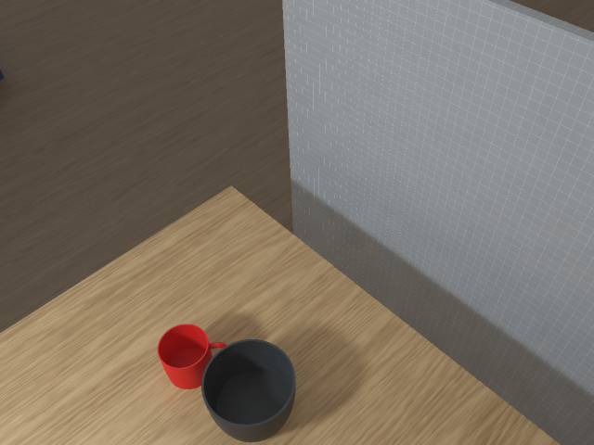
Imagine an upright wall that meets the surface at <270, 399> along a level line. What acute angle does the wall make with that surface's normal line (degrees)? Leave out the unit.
0
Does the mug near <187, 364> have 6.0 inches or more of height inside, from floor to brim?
nope
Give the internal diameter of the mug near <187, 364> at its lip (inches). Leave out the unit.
3.2
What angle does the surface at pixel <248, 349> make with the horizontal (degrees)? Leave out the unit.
87
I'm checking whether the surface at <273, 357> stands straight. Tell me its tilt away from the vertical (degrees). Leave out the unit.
4
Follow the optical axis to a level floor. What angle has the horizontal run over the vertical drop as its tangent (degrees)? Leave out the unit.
42
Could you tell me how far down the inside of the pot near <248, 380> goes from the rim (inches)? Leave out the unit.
3.4
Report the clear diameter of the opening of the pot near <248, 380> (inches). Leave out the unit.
5.6
